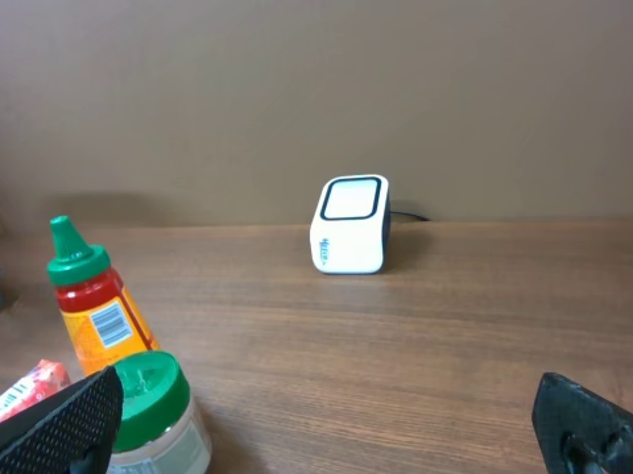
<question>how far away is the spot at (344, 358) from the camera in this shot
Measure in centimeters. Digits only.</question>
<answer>38.7</answer>
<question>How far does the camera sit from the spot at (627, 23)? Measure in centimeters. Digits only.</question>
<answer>44.7</answer>
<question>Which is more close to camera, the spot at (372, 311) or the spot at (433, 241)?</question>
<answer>spot at (372, 311)</answer>
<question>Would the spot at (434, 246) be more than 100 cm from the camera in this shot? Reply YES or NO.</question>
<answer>NO</answer>
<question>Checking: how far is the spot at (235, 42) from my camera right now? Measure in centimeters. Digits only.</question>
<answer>60.4</answer>
